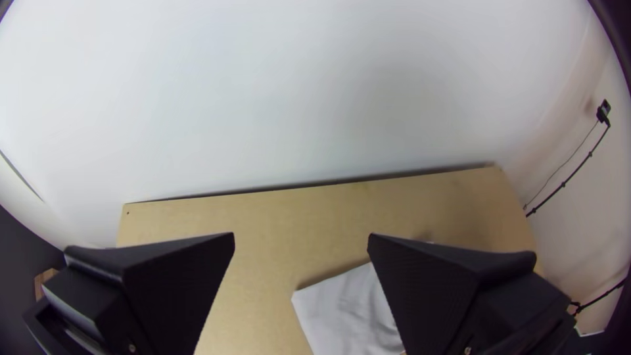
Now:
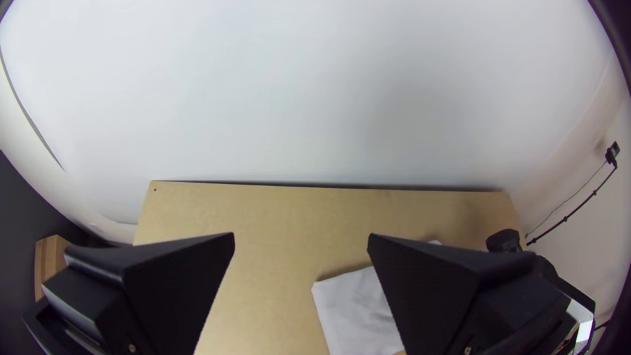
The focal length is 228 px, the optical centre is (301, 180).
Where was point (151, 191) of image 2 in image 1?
[125, 215]
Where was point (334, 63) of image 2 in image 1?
[275, 54]
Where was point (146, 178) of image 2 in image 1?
[120, 202]
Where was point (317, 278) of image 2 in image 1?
[297, 287]
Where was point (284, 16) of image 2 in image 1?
[210, 15]
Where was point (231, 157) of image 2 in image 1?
[193, 170]
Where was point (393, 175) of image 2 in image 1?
[370, 166]
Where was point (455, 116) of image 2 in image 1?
[429, 92]
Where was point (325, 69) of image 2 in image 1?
[267, 62]
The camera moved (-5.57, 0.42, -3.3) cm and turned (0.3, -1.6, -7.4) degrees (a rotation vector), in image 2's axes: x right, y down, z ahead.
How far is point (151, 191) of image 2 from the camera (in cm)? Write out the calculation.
Match in image 1: (125, 215)
Lens distortion: too large to triangulate
Depth by eye: about 47.8 cm
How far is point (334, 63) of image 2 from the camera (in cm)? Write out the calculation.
Match in image 1: (275, 54)
Lens distortion: too large to triangulate
Depth by eye: about 30.9 cm
